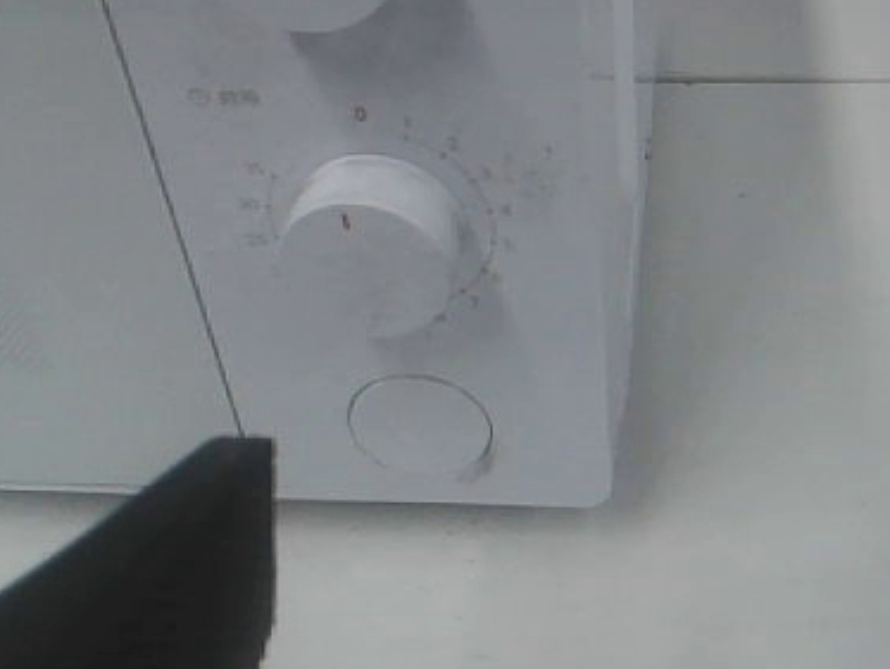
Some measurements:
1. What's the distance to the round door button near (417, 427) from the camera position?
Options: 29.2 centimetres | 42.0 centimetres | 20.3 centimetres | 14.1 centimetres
29.2 centimetres
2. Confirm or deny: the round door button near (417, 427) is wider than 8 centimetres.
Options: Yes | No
No
